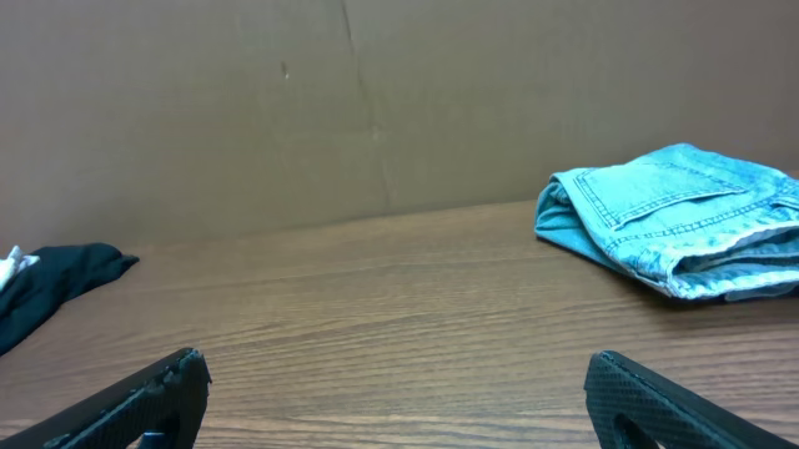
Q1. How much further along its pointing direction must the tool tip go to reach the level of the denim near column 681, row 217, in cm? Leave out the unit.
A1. 27.6

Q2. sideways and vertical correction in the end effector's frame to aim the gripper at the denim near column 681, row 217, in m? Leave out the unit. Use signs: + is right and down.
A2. 0.267, 0.081

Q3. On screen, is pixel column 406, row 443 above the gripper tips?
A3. no

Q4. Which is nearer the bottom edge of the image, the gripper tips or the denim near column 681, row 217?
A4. the gripper tips

